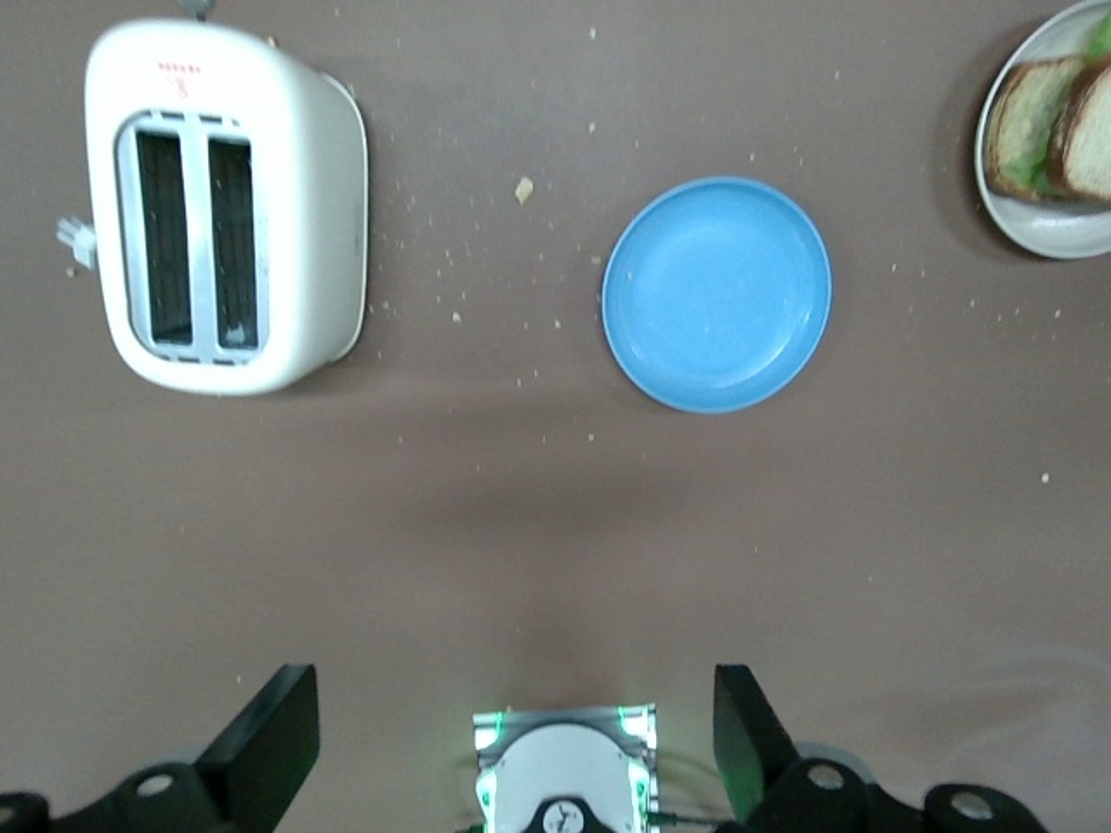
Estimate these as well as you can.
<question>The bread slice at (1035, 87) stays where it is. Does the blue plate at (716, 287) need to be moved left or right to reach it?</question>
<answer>right</answer>
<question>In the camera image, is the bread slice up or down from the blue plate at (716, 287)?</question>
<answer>up</answer>
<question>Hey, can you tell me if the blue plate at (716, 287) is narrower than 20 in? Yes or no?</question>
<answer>Yes.</answer>
